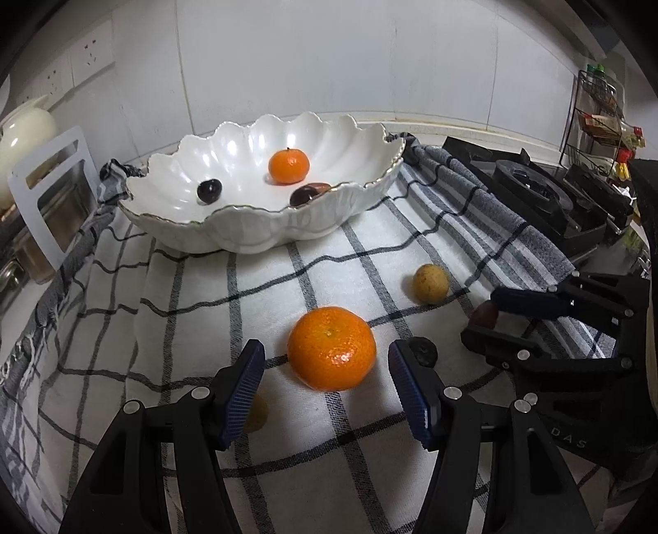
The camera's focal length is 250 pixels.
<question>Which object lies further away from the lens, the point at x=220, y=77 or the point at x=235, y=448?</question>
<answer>point at x=220, y=77</answer>
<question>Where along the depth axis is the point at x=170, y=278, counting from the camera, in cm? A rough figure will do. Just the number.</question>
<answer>19</answer>
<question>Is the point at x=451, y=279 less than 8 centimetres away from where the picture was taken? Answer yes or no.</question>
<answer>no</answer>
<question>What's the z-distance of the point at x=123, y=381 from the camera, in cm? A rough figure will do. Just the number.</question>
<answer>12</answer>
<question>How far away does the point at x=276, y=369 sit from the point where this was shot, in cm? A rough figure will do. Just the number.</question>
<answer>14</answer>
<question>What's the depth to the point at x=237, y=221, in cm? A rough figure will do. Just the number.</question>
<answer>13</answer>
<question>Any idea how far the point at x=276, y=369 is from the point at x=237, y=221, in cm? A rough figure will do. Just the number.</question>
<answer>9</answer>
